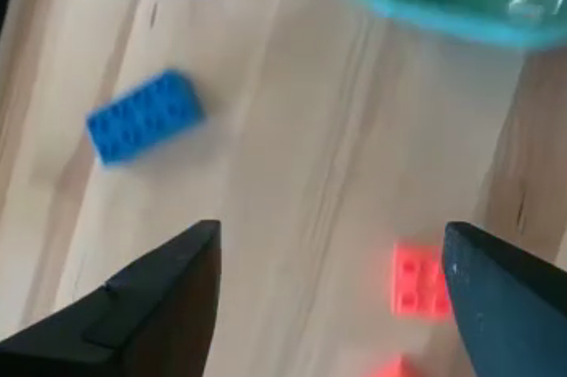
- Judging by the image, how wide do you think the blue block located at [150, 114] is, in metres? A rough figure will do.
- 0.03 m, roughly.
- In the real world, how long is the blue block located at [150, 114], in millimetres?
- Around 67 mm long.
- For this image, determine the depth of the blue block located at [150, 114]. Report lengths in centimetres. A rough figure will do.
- Depth: 30 cm.
